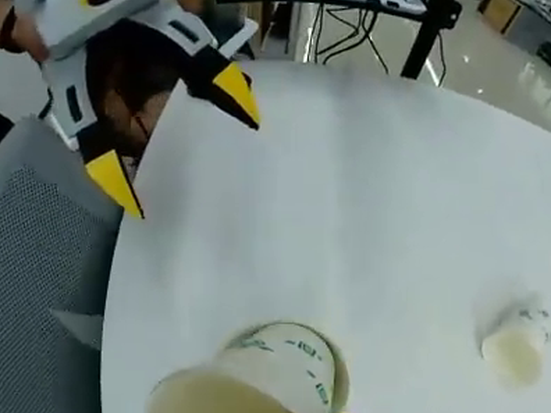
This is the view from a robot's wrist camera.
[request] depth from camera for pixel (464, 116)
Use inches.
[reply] 16.2 in.
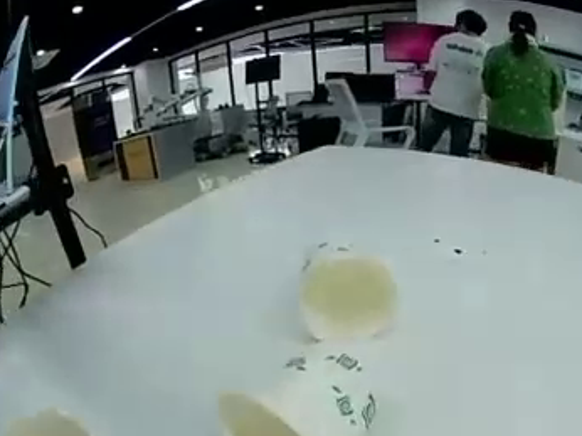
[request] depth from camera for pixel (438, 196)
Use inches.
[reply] 23.3 in.
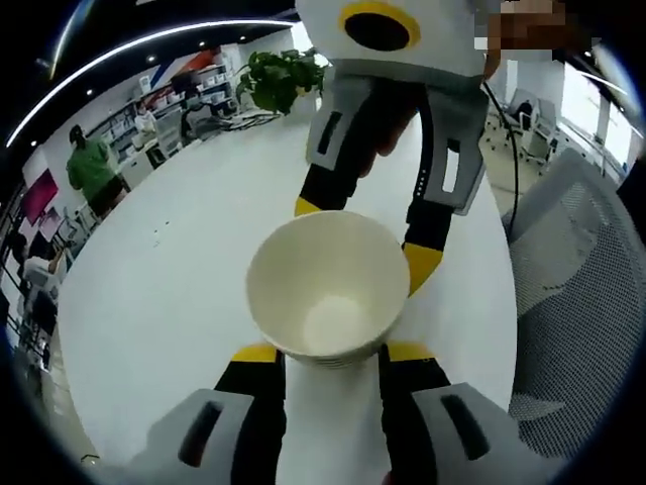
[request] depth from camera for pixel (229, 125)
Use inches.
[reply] 33.3 in.
